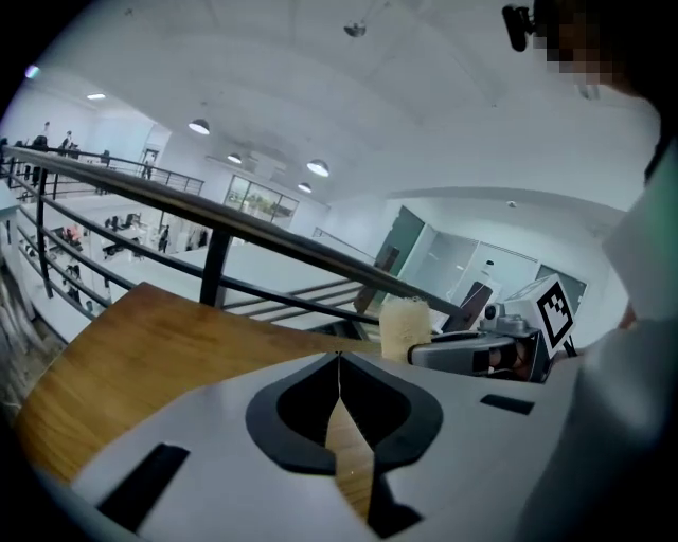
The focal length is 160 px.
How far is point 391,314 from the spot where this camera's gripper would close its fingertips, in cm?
6.7

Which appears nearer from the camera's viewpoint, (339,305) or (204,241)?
(339,305)

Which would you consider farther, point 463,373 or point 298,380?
point 463,373

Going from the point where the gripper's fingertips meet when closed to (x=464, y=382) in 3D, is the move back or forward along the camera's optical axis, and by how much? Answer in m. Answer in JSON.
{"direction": "back", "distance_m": 0.061}

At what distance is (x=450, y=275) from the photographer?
306.5 centimetres

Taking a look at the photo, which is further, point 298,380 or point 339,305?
point 339,305

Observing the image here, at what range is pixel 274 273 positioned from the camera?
2.008 meters

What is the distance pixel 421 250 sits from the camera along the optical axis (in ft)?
12.131

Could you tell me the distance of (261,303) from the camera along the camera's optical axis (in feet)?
6.574

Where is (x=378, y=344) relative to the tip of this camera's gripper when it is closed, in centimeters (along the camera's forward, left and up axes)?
(55.0, -17.0, -27.4)

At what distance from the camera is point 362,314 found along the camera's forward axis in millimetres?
738

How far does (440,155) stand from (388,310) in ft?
8.392

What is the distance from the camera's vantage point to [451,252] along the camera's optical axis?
3.171 meters

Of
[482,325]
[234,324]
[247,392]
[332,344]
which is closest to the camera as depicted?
[247,392]

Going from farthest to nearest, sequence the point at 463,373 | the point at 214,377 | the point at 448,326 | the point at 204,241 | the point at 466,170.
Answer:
the point at 204,241, the point at 466,170, the point at 448,326, the point at 214,377, the point at 463,373

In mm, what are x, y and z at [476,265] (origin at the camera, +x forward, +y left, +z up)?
(2612, -2735, 109)

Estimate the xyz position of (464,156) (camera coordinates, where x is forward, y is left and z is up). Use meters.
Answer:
(1.337, -1.466, 1.336)

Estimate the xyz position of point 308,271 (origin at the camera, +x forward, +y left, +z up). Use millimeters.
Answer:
(2157, 403, -12)

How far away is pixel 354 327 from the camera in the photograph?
7.264 feet

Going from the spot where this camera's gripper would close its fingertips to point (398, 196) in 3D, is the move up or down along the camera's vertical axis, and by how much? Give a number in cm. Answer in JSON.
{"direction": "up", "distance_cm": 137.7}

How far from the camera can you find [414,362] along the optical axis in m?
0.138

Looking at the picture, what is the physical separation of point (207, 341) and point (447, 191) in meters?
2.398

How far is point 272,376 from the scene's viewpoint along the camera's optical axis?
0.067 meters

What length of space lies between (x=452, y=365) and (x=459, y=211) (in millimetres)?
4183

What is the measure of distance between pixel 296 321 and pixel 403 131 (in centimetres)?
380.3

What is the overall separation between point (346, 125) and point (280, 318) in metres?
3.904

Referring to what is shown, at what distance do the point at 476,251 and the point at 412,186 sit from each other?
199.9 cm
